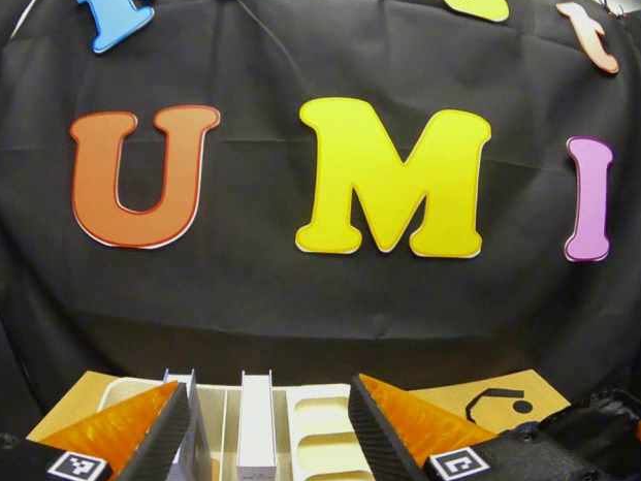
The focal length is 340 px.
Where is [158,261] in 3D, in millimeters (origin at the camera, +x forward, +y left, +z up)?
(505, 272, -40)

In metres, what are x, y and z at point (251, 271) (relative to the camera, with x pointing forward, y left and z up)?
(0.531, 0.114, -0.059)

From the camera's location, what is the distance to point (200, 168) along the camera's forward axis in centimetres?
48.5

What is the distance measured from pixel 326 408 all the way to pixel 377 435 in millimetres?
300

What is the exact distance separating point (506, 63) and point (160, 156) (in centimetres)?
70.5

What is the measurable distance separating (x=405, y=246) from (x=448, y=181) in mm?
150

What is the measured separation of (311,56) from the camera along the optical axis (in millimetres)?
475

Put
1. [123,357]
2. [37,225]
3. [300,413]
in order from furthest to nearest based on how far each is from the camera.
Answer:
[123,357], [37,225], [300,413]

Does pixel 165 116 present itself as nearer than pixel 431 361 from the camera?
Yes

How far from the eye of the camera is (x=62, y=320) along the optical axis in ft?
1.634

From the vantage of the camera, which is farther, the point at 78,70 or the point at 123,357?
the point at 123,357

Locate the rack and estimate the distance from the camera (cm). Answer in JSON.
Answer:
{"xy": [328, 458], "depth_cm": 28.5}

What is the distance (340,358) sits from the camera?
57.5 cm

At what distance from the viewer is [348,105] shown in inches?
19.46

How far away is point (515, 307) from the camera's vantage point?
1.880 ft

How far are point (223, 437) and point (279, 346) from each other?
23.3 cm

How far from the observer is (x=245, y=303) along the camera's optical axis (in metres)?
0.538

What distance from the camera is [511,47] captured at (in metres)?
0.498
